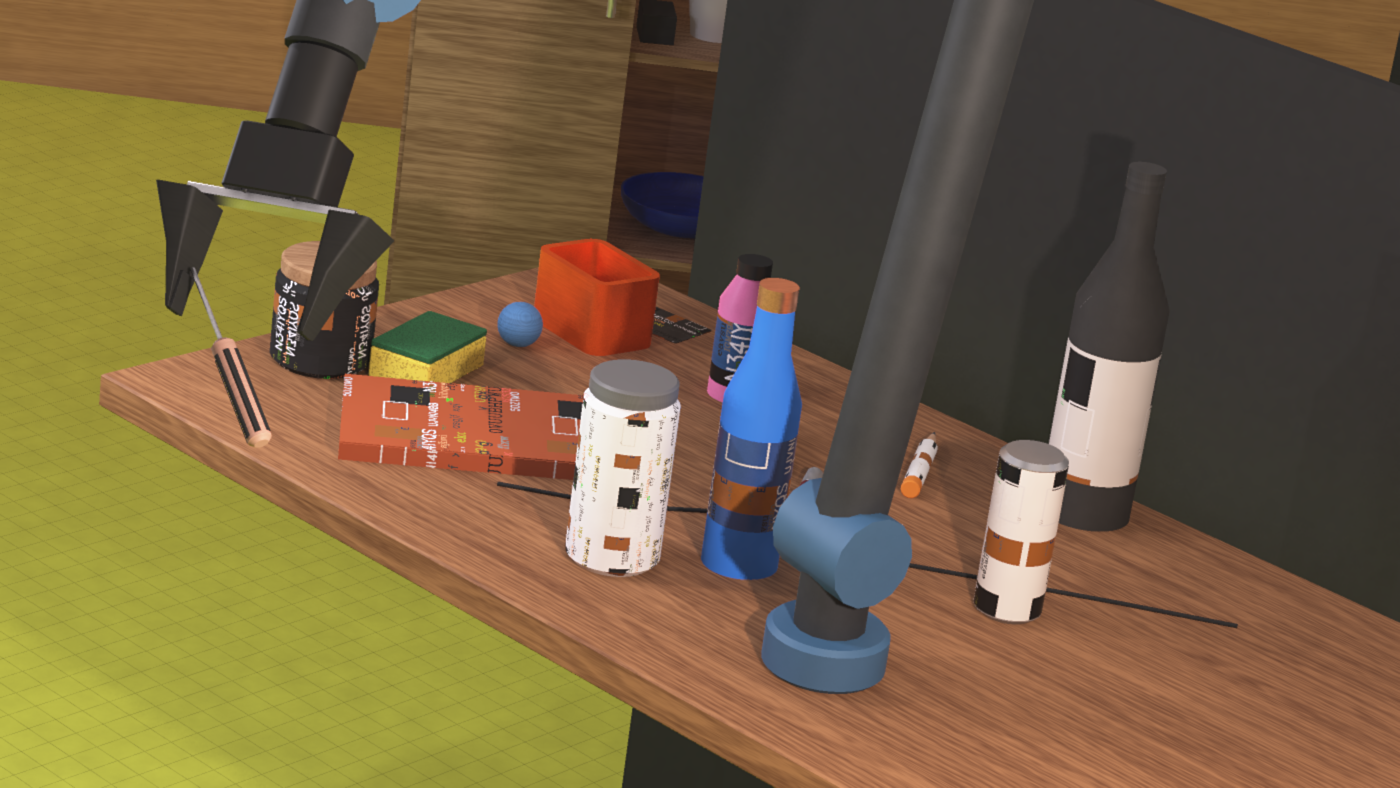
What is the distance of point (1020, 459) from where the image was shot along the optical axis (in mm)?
2546

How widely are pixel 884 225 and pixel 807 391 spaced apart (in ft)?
0.875

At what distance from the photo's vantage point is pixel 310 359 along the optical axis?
2849 millimetres

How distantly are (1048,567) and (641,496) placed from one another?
0.315 metres

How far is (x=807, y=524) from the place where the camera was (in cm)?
242.9

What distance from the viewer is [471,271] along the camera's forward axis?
4.310 meters

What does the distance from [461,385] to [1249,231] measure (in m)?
0.682

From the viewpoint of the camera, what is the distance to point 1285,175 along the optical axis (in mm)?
2860

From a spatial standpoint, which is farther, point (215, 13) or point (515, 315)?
point (215, 13)

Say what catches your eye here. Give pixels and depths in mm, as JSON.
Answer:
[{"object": "sponge", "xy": [428, 349], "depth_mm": 2859}, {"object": "jar", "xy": [340, 332], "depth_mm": 2843}]

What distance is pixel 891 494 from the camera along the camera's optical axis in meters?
2.424

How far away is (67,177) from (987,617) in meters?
2.834

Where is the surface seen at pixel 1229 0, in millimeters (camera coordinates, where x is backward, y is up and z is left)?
(-5448, 630, -848)

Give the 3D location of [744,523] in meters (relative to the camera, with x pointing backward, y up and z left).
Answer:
(-2.588, -0.098, -0.034)

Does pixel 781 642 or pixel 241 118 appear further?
pixel 241 118

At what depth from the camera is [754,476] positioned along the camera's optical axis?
2573 millimetres

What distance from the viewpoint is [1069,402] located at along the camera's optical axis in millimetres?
2747

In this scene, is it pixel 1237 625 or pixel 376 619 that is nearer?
pixel 1237 625
